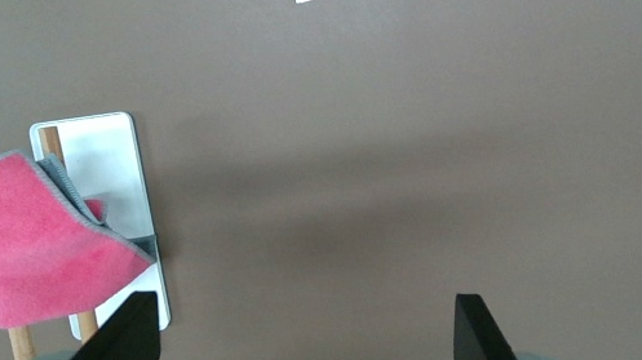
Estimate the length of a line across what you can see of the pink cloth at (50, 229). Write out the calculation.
Physical span ≈ 13.8 cm
Opposite edges: (26, 157), (78, 311)
Span in pixels = √((78 - 26)² + (311 - 157)²) = 163 px
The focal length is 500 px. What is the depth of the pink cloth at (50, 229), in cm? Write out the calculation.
Distance = focal length · physical span / span in pixels = 500 · 13.8 / 163 = 42.3 cm
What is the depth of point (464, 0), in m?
0.502
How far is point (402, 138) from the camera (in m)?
0.519
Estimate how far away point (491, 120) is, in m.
0.516
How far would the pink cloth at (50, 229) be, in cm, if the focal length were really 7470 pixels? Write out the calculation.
Distance = focal length · physical span / span in pixels = 7470 · 13.8 / 163 = 632.4 cm
